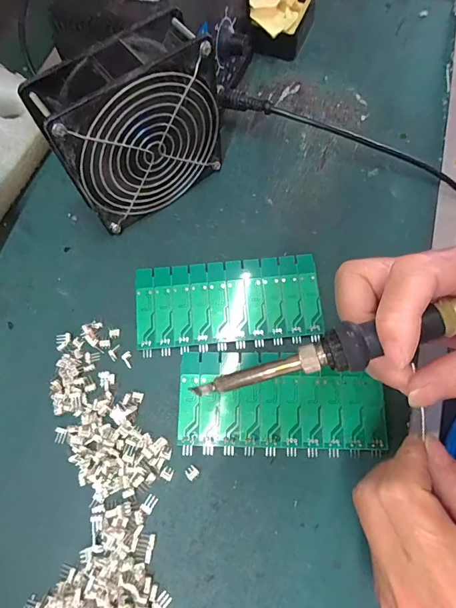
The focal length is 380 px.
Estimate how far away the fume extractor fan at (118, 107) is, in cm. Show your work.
Endpoints: (46, 141), (213, 48)
Real span ~ 14.3 cm
Apparent span = sqrt((213 - 46)**2 + (141 - 48)**2) = 191 px
Depth = focal length * real span / apparent span = 380 * 14.3 / 191 = 28.5 cm
